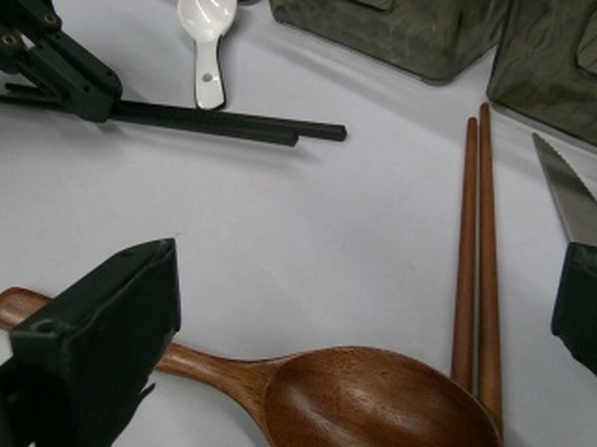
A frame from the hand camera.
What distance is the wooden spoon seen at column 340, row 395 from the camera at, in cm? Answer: 12.1 centimeters.
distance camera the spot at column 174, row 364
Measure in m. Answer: 0.131 meters.
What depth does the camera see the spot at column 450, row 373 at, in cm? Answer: 12.4 centimeters.
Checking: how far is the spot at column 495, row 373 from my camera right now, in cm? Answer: 11.8 centimeters.
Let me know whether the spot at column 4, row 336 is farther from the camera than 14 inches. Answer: No.
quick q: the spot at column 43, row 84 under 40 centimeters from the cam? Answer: Yes.
